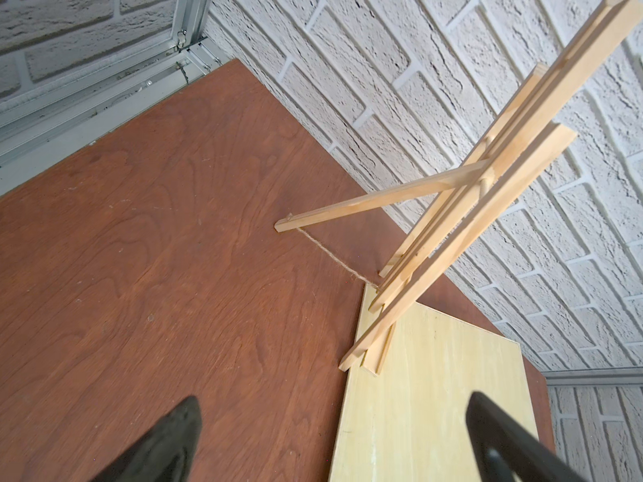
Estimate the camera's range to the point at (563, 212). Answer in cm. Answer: 45.8 centimeters.
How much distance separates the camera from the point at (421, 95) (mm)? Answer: 418 millimeters.
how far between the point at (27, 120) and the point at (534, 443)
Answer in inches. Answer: 18.6 inches.
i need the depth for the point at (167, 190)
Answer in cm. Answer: 33.3 centimeters.
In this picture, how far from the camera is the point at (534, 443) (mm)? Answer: 65 millimeters.
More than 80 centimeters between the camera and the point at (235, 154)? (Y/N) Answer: N.
